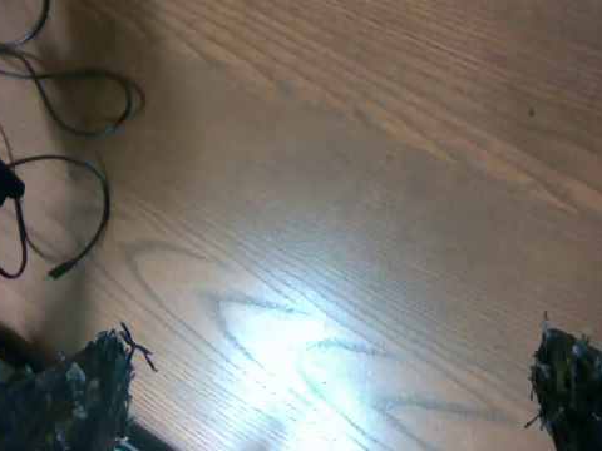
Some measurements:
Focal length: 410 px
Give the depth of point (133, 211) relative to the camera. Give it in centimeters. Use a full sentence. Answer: Along the camera's viewing axis, point (133, 211) is 44.3 cm out.
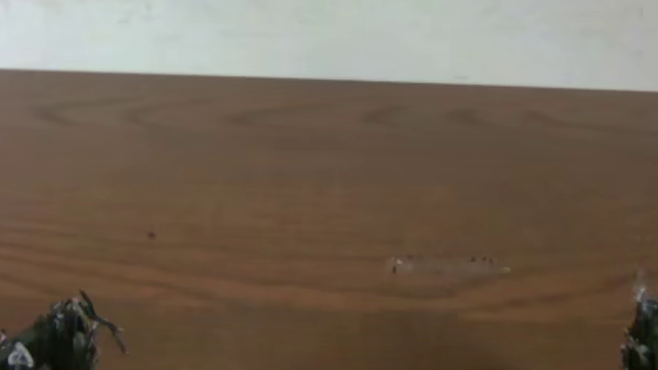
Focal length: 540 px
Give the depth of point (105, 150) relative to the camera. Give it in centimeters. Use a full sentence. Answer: Along the camera's viewing axis, point (105, 150) is 48.3 cm out.
